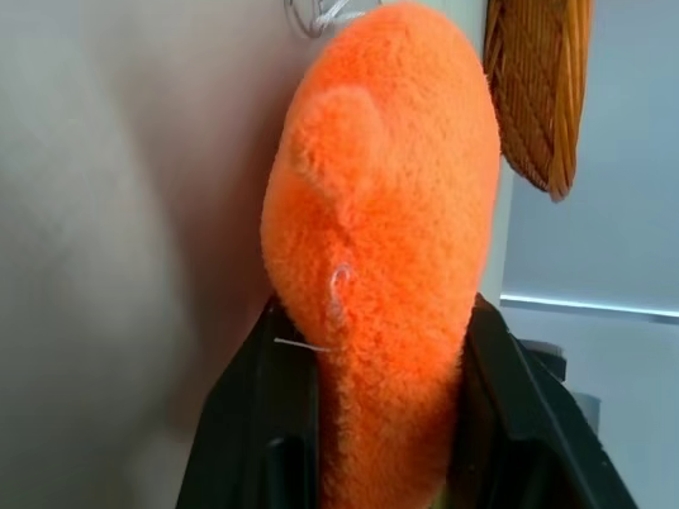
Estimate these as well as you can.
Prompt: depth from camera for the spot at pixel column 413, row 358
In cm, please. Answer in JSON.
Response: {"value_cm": 6.6}

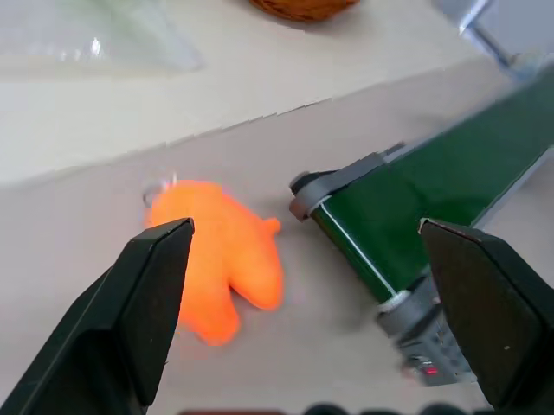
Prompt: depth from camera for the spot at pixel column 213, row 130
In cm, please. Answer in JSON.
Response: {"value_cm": 31.2}

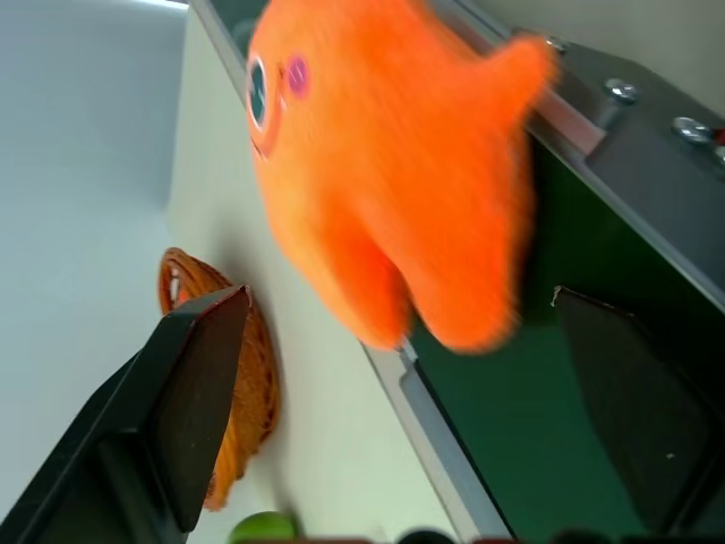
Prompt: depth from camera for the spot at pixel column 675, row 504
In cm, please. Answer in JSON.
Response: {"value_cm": 6.7}

